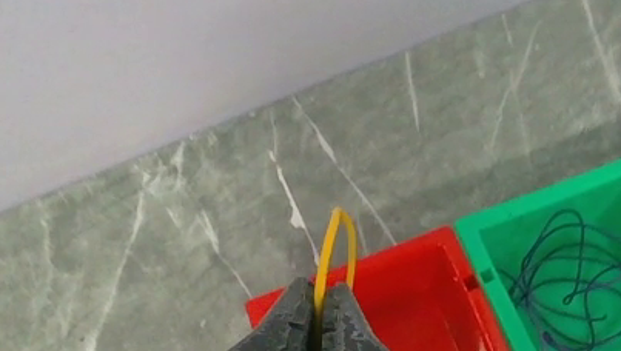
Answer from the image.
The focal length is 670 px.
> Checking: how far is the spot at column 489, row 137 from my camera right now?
I'd estimate 467 mm.
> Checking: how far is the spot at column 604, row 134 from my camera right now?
I'd estimate 460 mm.
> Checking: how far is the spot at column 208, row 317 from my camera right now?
I'd estimate 430 mm.
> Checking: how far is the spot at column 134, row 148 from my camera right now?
I'd estimate 478 mm.
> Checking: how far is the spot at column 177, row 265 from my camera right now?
I'd estimate 447 mm.
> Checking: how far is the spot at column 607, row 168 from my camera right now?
I'd estimate 366 mm.
